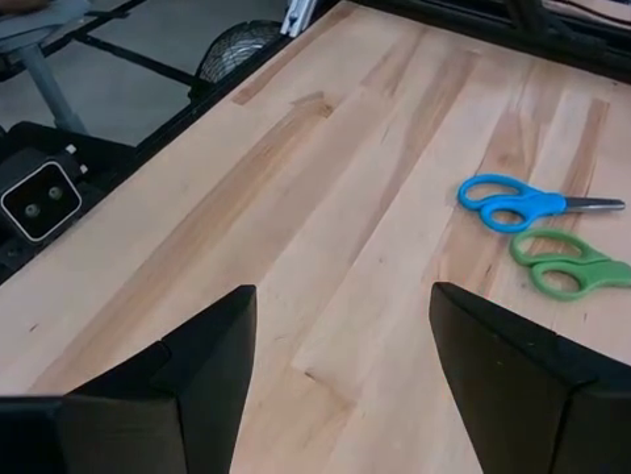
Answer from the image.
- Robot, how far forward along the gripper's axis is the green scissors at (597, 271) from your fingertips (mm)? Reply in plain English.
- To be level with the green scissors at (597, 271), the gripper must still advance 160 mm.
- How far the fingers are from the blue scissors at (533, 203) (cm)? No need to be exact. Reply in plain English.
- Straight-line range from the fingertips to the blue scissors at (533, 203): 26 cm.
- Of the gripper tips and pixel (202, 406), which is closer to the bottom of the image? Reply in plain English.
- Pixel (202, 406) is nearer the bottom of the image than the gripper tips.
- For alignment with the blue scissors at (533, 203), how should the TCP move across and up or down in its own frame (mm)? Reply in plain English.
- In the gripper's frame, pointing the fingers straight at the blue scissors at (533, 203) calls for a shift of 151 mm to the right and 35 mm down.
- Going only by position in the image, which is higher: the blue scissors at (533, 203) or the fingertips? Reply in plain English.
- In the image, the blue scissors at (533, 203) appears higher than the fingertips.
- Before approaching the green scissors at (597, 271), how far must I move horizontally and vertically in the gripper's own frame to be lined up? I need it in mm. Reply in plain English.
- The in-plane displacement from the gripper axis to the green scissors at (597, 271) amounts to 177 mm to the right and 67 mm down.
